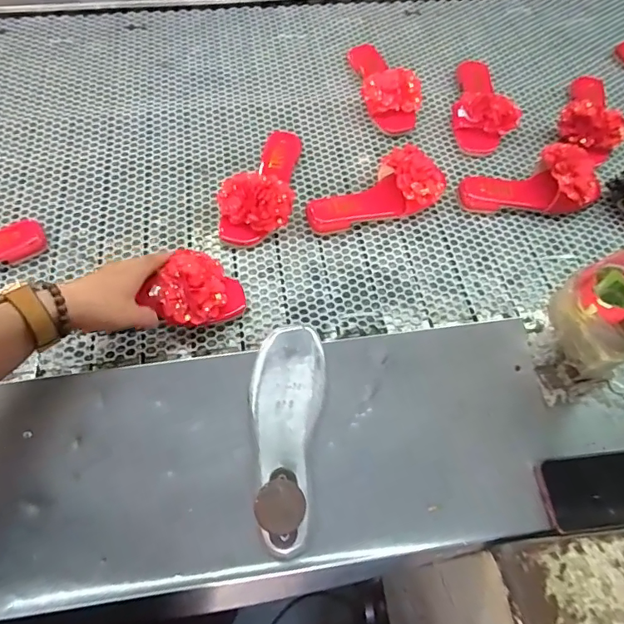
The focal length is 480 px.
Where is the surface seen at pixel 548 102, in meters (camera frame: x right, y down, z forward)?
(0.432, -0.382, 0.873)

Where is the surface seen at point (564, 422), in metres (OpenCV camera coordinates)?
(0.305, 0.133, 0.577)

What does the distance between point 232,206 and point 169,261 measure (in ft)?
0.46

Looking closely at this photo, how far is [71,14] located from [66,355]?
76.9cm

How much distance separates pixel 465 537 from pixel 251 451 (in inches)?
9.57

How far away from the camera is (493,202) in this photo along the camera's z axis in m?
0.76

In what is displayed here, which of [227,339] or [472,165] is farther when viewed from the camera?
[472,165]

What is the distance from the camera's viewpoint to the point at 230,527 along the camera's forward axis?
0.50m

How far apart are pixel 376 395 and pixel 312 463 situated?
10.9 cm

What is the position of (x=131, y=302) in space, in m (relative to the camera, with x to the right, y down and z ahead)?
(-0.211, -0.011, 0.557)

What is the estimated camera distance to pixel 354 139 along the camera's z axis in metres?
0.84

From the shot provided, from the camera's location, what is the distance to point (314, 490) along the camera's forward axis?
0.52m

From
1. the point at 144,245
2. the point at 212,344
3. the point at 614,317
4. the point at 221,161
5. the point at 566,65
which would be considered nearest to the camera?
the point at 614,317

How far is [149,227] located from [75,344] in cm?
21.3

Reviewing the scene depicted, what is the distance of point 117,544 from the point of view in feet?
1.62

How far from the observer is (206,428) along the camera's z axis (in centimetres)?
54.1

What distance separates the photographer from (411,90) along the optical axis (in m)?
0.82

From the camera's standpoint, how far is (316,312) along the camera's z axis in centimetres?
66.2

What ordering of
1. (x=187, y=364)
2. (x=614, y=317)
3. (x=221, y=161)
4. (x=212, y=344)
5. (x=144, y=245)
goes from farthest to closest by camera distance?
1. (x=221, y=161)
2. (x=144, y=245)
3. (x=212, y=344)
4. (x=187, y=364)
5. (x=614, y=317)

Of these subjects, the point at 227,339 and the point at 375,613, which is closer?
the point at 227,339

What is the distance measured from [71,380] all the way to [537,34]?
1117 mm

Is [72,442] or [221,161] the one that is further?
[221,161]

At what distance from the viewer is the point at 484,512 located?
0.51 m
